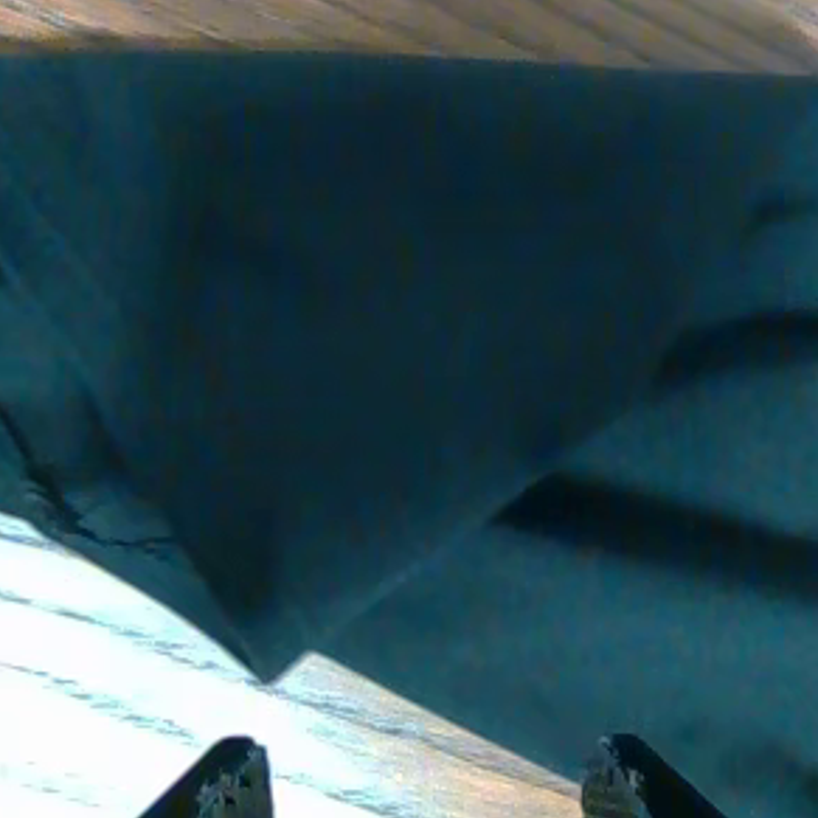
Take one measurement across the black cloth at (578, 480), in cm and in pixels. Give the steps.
Physical size: about 12.1 cm
Endpoints: (471, 726), (755, 80)
Apparent size = sqrt((755 - 471)^2 + (726 - 80)^2) = 706 px
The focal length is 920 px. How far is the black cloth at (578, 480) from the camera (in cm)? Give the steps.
Distance from the camera = focal length * physical size / apparent size = 920 * 12.1 / 706 = 15.8 cm
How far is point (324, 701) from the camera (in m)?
0.155
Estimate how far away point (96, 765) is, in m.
0.149
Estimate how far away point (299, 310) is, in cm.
14.4
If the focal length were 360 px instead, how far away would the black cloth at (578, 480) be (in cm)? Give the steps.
Distance from the camera = focal length * physical size / apparent size = 360 * 12.1 / 706 = 6.2 cm
